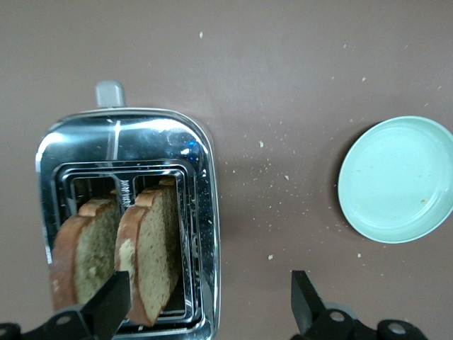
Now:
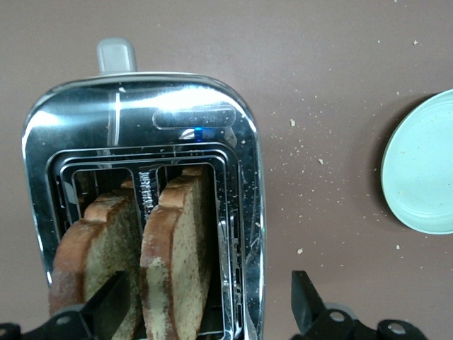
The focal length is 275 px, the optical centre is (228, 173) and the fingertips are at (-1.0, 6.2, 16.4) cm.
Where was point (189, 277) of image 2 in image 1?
[155, 261]
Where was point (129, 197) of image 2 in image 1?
[115, 200]
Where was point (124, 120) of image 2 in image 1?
[111, 142]
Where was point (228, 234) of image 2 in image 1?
[187, 229]
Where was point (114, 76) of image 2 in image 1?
[105, 110]
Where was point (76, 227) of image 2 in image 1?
[72, 219]
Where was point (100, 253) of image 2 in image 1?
[88, 238]
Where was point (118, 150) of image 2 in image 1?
[106, 163]
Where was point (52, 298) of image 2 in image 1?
[51, 268]
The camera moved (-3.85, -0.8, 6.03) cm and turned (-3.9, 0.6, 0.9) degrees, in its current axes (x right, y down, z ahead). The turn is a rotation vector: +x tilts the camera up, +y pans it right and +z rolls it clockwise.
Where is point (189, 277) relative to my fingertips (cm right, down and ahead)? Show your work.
In image 1: (155, 261)
Lens distortion: small
Corrected for the turn = (155, 261) rotated by (3.9, -0.6, -0.9) degrees = (155, 242)
Parallax in y = 242 - 277 = -35 px
Pixels from centre = 242 - 173 = 69 px
Depth = (focal length * move down - pixels from centre * move ahead) / parallax = (275 * (-0.8) - 69 * 6.03) / (-35) = (-220 - 416.07) / (-35) = -636.07 / (-35) = 18.2 cm
Right of the camera = (x - centre x) * depth / focal length = (189 - 228) * 18.2 / 275 = -2.6 cm
Down from the camera = (y - centre y) * depth / focal length = (277 - 173) * 18.2 / 275 = 6.9 cm
Offset = (right, down, depth) - fingertips = (-2.6, 6.9, 18.2) - (-1.0, 6.2, 16.4) = (-1.6, 0.7, 1.8) cm
Between the fingers? no
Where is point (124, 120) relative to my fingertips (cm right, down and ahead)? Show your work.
In image 1: (111, 142)
Lens distortion: small, but the parallax is too slight for a reliable depth
Depth ~ 16.2 cm
Right of the camera = (x - centre x) * depth / focal length = (124 - 228) * 16.2 / 275 = -6.1 cm
Down from the camera = (y - centre y) * depth / focal length = (120 - 173) * 16.2 / 275 = -3.1 cm
Offset = (right, down, depth) - fingertips = (-6.1, -3.1, 16.2) - (-1.0, 6.2, 16.4) = (-5.1, -9.3, -0.2) cm
Between the fingers? no
